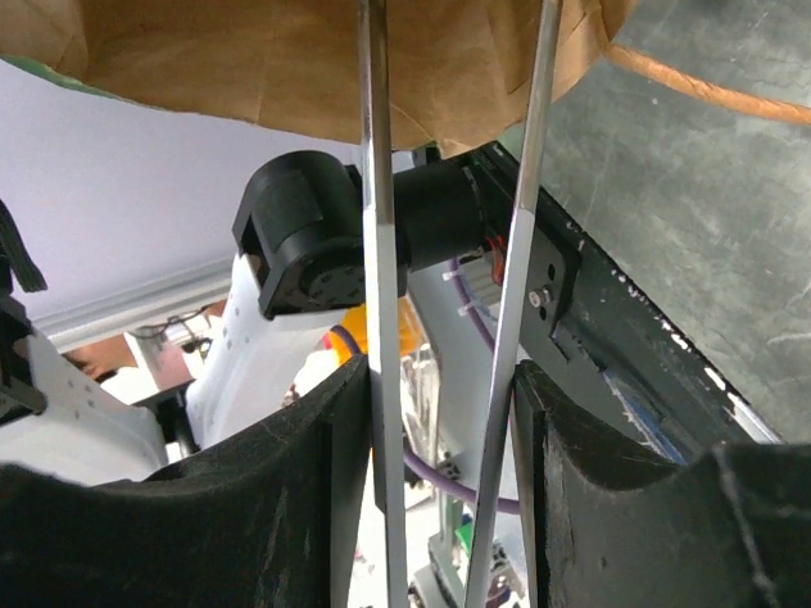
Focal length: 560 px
<question>whats the distance gripper tips -> the brown paper at [288, 87]
[centimeters] Tell me briefly.</question>
<answer>Approximately 9.3 centimetres.</answer>
